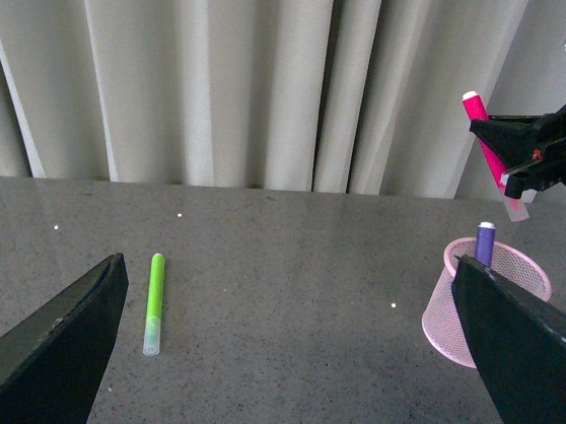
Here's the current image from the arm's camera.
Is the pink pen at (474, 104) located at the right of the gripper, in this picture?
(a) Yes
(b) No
a
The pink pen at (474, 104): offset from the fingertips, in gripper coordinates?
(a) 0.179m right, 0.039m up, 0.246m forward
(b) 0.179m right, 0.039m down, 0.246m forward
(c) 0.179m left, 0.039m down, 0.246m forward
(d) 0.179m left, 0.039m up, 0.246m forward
b
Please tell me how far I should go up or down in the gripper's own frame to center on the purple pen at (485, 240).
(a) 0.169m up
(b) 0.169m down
b
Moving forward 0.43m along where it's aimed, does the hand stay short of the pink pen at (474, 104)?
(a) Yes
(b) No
b
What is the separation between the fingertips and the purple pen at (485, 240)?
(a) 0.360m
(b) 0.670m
a
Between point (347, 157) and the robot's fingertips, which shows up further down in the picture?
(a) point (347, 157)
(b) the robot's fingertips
b
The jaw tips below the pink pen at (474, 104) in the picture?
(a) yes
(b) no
a
